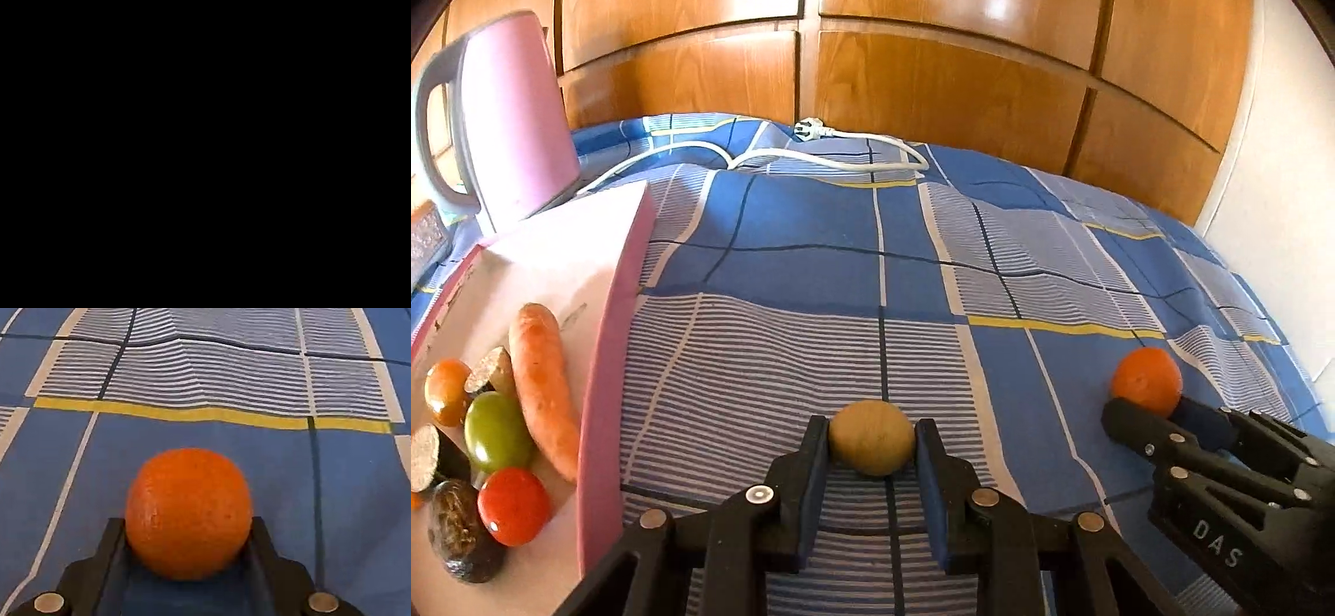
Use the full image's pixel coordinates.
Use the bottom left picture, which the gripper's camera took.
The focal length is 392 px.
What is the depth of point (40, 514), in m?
0.131
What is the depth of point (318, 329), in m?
0.195
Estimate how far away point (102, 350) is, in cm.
19.6
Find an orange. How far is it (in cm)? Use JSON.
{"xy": [189, 513], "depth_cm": 9.8}
